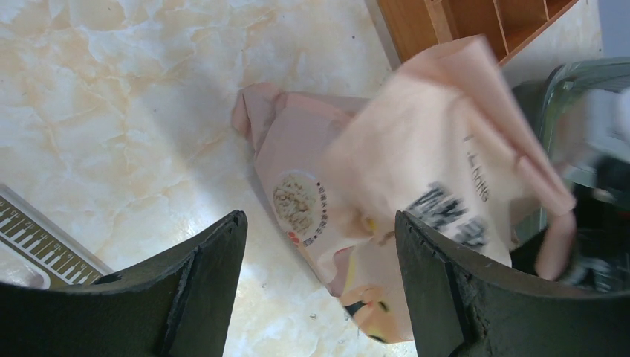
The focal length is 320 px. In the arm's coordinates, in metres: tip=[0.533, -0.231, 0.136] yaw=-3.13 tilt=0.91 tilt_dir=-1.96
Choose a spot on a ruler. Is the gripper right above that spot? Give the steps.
Ruler: at (47, 249)
Spot straight below the gripper: (253, 195)
Offset right in the picture ≈ -0.127 m
Offset up in the picture ≈ -0.025 m
Picture right, in the arm's axes = (cos(yaw), sin(yaw)) = (cos(-3.13), sin(-3.13)) = (-1.000, -0.012)
Picture up, in the arm's axes = (-sin(yaw), cos(yaw)) = (0.012, -1.000)
Move = offset right * picture right + offset up * picture up = -0.127 * (-1.000, -0.012) + (-0.025) * (0.012, -1.000) = (0.127, 0.027) m
New position = tip + move = (0.533, -0.231) + (0.127, 0.027) = (0.660, -0.204) m
Length of the move = sqrt(0.127^2 + 0.027^2) = 0.130 m
Lined up (within 0.02 m)? 0.130 >= 0.02, so no
